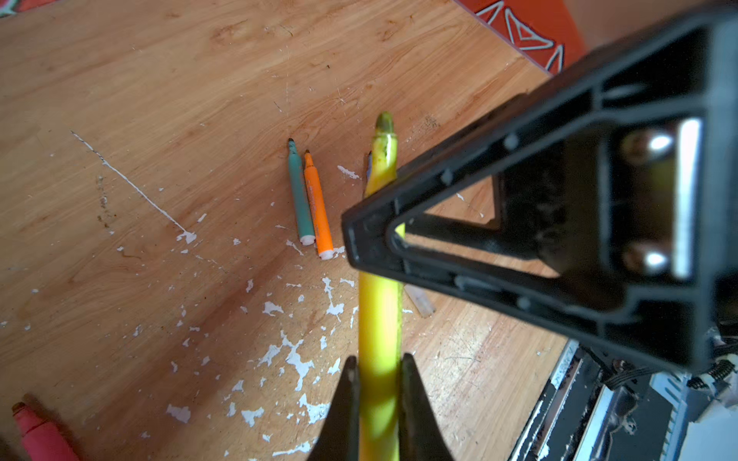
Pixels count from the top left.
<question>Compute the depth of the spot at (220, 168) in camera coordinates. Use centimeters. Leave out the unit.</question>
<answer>28.5</answer>
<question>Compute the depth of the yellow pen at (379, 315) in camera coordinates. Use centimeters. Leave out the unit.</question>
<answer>8.1</answer>
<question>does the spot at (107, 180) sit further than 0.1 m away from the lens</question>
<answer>Yep</answer>
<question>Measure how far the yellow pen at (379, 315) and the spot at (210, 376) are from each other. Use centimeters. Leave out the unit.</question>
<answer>21.9</answer>
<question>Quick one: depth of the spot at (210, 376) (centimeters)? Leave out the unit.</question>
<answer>21.9</answer>
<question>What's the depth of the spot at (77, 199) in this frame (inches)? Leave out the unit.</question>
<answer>9.9</answer>
